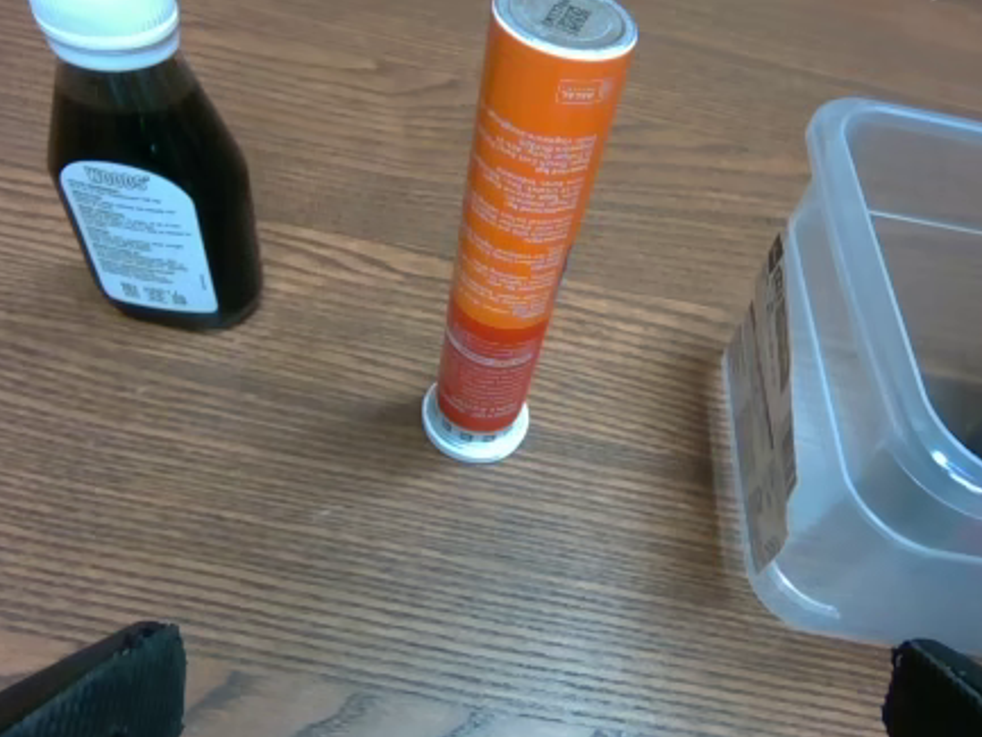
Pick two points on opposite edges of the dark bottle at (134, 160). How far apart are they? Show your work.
True size ≈ 4.7 cm
Edge pixels: (51, 172), (236, 147)
Size in pixels = √((236 − 51)² + (172 − 147)²) = 187 px
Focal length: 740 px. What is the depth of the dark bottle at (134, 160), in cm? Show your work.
Depth = focal length × true size / size in pixels = 740 × 4.7 / 187 = 18.6 cm
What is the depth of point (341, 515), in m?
0.217
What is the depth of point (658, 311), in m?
0.289
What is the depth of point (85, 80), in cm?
17.2
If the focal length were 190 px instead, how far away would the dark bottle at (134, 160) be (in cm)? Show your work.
Depth = focal length × true size / size in pixels = 190 × 4.7 / 187 = 4.8 cm
